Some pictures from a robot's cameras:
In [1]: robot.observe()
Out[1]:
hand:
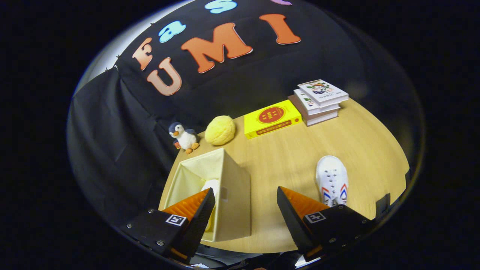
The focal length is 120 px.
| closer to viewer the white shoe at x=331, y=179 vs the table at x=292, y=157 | the white shoe |
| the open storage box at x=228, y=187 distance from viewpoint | 25 centimeters |
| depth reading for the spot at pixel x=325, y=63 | 49 centimeters |
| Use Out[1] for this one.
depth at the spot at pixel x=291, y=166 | 36 centimeters |
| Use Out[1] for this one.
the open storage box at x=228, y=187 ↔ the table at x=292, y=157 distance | 24 centimeters |
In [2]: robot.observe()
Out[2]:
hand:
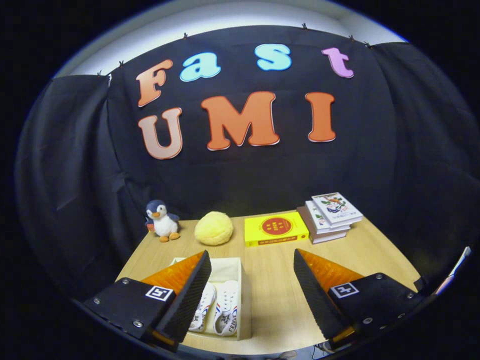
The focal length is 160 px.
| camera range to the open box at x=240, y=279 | 29 centimeters |
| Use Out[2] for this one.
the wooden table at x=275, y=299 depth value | 34 centimeters |
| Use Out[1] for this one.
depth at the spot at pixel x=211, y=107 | 83 centimeters |
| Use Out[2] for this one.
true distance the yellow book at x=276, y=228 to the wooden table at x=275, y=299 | 34 centimeters |
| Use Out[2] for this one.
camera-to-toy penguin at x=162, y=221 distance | 66 centimeters |
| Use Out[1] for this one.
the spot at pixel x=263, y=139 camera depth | 52 centimeters |
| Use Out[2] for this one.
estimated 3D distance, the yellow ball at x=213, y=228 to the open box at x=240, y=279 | 33 centimeters |
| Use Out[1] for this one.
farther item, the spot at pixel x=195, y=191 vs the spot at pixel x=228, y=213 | the spot at pixel x=195, y=191 |
